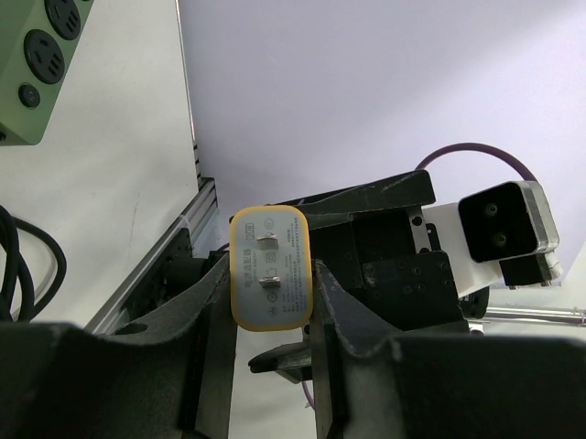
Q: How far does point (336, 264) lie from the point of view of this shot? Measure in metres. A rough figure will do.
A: 0.22 m
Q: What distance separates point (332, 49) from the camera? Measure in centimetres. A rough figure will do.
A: 63 cm
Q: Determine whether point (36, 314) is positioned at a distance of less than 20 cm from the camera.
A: No
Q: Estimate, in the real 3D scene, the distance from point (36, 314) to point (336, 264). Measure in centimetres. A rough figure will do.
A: 25 cm
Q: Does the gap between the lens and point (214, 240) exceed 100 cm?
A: No
